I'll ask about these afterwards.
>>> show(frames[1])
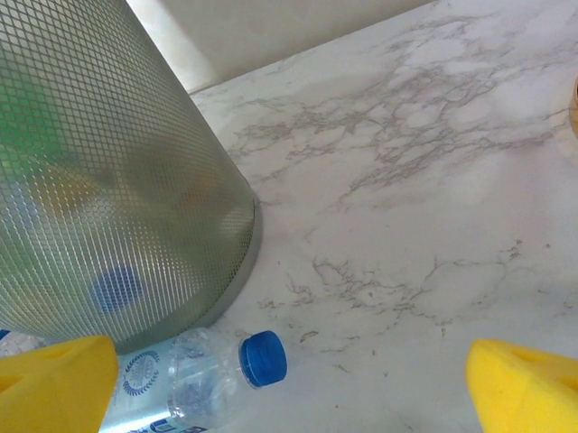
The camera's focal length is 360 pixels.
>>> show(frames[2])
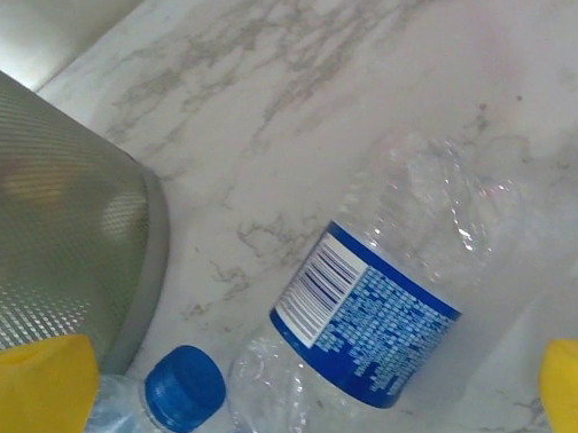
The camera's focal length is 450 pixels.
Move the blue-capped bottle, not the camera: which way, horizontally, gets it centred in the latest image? left
